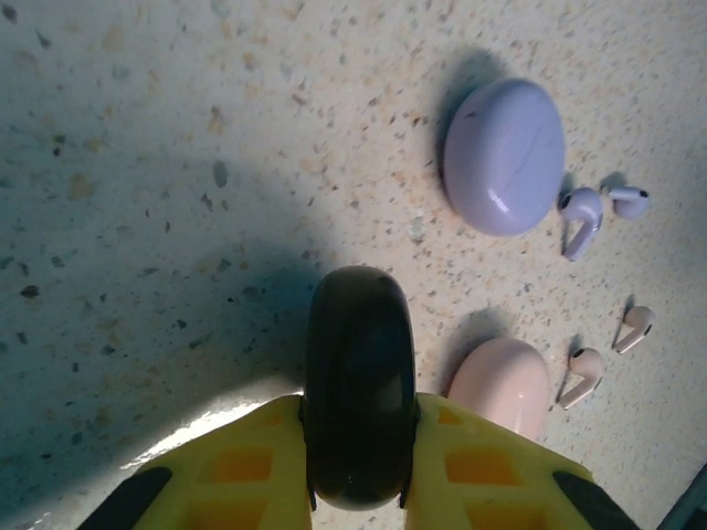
In terms of distance to the camera, which is greater: the spot at pixel 518,142 or the spot at pixel 190,349?

The spot at pixel 518,142.

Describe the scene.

A yellow gripper holds a glossy black rounded case above a pale speckled surface. On the surface are a lavender rounded case and a pink one, each with two matching earbuds nearby. A shadow and a bright reflection show on the left side.

Depth of the black round charging case near 359,387 from the viewer?

Around 0.069 m.

Is the separation between the spot at pixel 521,483 and the camera under 0.1 m? Yes or no?

Yes.

Quick check: how far is the black round charging case near 359,387 from the spot at pixel 521,483?

Around 0.027 m.

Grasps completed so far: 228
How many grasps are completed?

228 grasps

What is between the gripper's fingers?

A black rounded case

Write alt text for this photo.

A gripper grasps a dark case near pastel earbuds and their cases on a speckled surface.

